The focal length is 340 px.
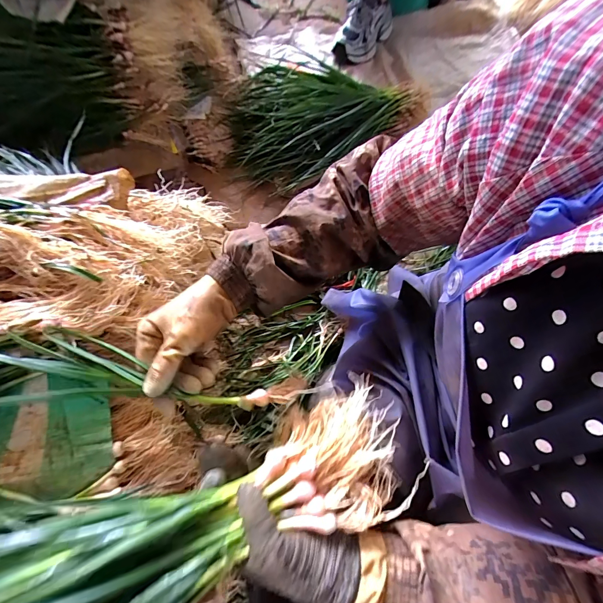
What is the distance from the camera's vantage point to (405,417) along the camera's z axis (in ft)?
1.26

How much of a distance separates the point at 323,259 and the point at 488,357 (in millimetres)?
204

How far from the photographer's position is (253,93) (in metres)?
0.80

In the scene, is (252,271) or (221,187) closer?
(252,271)

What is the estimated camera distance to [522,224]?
20.9 centimetres

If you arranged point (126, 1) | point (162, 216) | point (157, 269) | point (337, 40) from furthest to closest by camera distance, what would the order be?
point (337, 40) → point (126, 1) → point (162, 216) → point (157, 269)

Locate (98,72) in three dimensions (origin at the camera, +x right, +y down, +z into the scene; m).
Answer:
(-0.414, -0.466, 0.683)

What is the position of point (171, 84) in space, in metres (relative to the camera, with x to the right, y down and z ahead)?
(-0.284, -0.473, 0.731)

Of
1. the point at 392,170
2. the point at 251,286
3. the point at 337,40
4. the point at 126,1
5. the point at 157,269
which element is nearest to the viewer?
the point at 392,170

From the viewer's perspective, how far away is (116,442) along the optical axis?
16.17 inches

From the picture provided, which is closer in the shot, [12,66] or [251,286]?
[251,286]

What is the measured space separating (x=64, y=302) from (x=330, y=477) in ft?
1.11

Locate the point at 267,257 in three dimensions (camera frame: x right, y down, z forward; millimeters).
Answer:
(-33, -44, 331)

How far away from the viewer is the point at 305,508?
0.29 m

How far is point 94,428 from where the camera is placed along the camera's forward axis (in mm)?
404

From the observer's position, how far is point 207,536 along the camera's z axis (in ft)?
0.93

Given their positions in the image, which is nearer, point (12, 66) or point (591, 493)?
point (591, 493)

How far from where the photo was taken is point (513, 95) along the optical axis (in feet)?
0.65

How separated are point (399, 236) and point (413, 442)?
231mm

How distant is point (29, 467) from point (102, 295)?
0.705 ft

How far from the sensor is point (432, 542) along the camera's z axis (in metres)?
0.30

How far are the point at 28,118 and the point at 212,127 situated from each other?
39.6cm

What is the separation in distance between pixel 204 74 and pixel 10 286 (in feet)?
2.10
